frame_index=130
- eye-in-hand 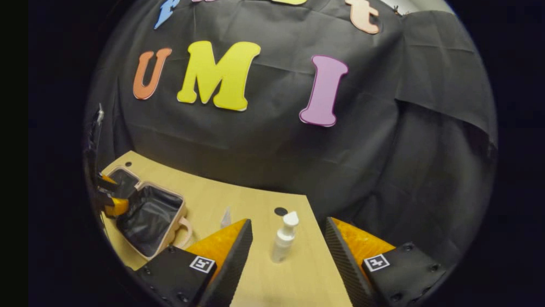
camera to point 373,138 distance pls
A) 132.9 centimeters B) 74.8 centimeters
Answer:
B)
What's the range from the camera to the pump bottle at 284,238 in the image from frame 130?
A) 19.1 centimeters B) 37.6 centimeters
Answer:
B)
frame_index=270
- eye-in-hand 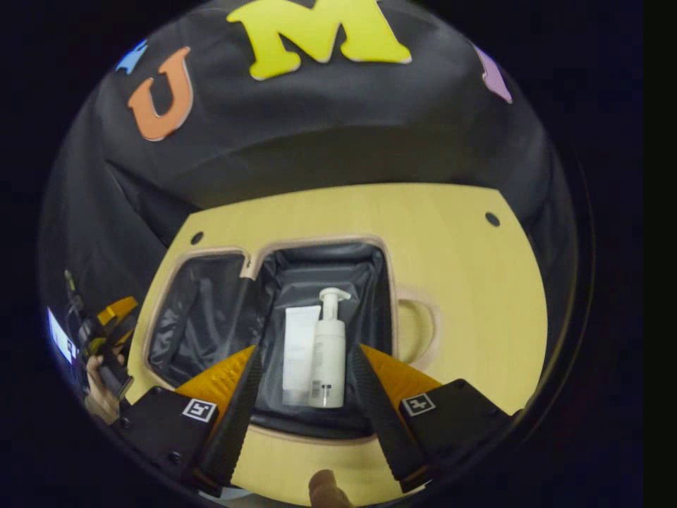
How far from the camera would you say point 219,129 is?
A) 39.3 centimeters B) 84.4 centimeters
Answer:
A)
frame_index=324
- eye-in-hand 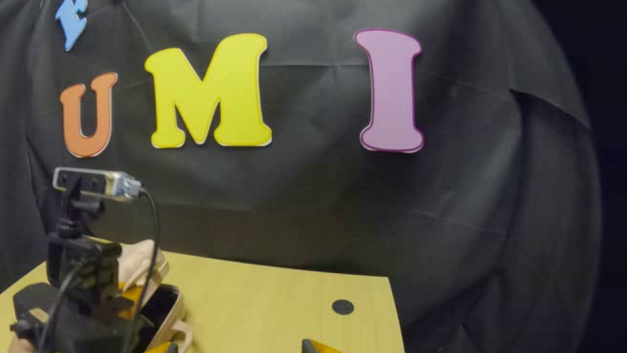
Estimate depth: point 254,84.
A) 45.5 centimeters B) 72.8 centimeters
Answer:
B)
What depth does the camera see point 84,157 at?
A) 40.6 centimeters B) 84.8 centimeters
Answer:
B)
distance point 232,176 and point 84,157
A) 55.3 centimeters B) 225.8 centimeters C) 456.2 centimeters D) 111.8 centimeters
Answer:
A)
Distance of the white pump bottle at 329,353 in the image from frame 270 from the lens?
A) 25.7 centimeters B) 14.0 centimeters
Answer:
A)
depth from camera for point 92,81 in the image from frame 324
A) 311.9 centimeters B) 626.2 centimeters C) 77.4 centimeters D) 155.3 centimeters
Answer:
C)
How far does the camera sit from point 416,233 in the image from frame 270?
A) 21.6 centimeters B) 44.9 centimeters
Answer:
B)
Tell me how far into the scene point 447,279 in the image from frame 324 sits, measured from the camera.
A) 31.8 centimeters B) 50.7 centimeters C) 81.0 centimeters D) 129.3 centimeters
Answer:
C)
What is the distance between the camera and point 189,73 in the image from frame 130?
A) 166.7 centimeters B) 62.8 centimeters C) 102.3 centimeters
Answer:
B)
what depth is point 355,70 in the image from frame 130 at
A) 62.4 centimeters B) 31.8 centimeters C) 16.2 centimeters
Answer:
A)
